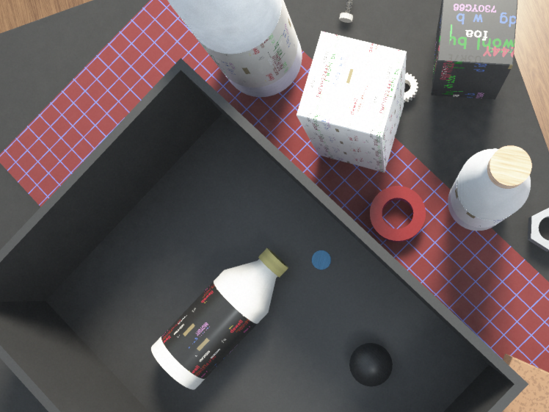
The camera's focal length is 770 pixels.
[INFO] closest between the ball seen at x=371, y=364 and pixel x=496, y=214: pixel x=496, y=214
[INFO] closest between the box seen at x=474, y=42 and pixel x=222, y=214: the box seen at x=474, y=42
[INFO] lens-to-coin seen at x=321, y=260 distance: 0.81 meters
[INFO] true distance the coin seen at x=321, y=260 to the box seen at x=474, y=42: 0.27 meters
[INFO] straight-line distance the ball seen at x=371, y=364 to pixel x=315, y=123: 0.25 meters
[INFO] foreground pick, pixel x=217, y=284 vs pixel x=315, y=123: pixel x=315, y=123
